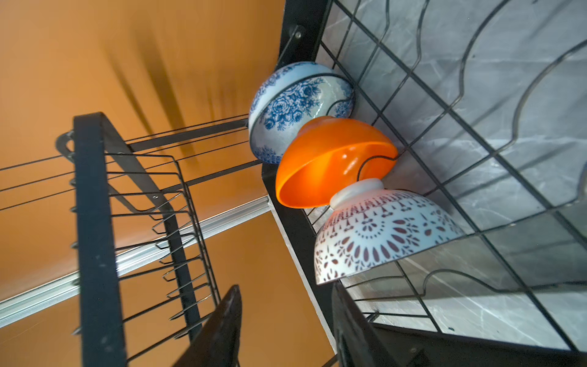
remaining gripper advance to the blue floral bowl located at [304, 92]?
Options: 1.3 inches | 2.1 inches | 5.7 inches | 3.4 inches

5.7 inches

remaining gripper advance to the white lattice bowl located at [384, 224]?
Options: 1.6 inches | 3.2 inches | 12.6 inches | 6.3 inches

1.6 inches

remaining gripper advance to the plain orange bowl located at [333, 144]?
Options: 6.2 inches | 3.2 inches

3.2 inches

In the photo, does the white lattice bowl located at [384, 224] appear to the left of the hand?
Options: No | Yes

No

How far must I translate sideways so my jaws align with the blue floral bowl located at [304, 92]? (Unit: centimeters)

right by 1.9 centimeters

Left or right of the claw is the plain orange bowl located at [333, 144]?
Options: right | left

right

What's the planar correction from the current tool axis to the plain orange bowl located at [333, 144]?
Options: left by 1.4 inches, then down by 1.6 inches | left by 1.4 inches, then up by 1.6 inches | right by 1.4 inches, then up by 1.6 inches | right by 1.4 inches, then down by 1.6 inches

right by 1.4 inches, then up by 1.6 inches

